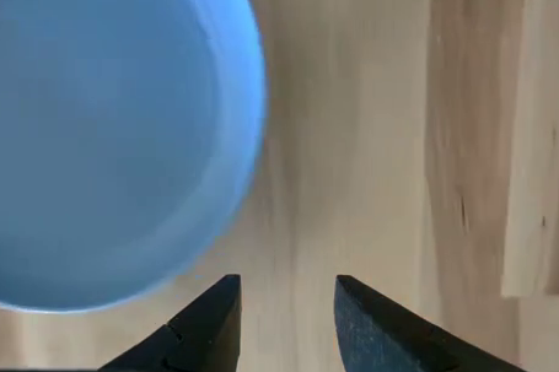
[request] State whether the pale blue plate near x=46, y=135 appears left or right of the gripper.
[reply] Left.
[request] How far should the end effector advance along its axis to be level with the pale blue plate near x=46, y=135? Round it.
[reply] 10 cm.
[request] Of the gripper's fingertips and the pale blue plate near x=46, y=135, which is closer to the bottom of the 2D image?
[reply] The gripper's fingertips.
